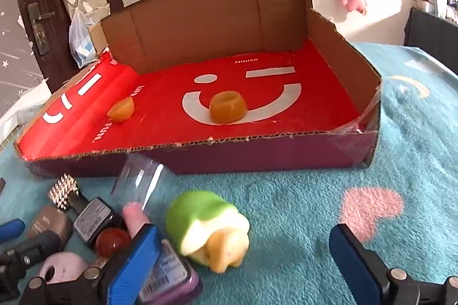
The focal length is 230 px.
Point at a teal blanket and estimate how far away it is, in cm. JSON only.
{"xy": [440, 168], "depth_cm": 13.7}
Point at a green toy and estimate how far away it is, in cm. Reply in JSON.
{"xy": [207, 228], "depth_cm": 10.6}
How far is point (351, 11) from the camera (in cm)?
99.1
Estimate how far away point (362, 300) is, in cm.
6.8
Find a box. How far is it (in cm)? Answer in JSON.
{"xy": [251, 34], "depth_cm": 31.9}
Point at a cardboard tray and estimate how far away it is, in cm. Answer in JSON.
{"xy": [251, 12], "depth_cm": 29.3}
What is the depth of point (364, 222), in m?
0.124
